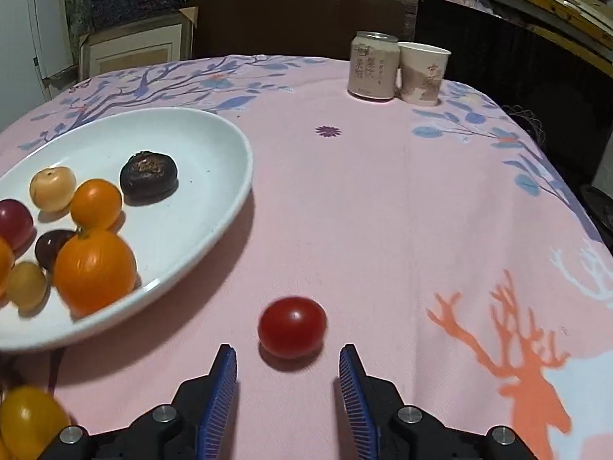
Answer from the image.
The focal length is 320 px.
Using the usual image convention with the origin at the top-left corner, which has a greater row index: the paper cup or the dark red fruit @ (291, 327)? The dark red fruit.
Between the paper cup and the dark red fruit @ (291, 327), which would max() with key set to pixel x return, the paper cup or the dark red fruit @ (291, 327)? The paper cup.
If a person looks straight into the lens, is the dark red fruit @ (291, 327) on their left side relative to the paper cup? No.
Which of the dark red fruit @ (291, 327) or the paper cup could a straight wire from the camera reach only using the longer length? The paper cup.
